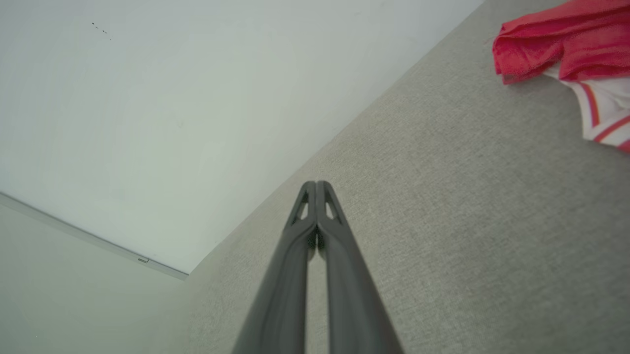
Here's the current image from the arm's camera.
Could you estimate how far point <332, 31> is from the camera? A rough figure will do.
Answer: 525 mm.
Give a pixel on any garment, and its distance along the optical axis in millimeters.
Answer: <565, 44>, 152 mm
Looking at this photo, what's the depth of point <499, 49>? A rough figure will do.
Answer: 187 mm.
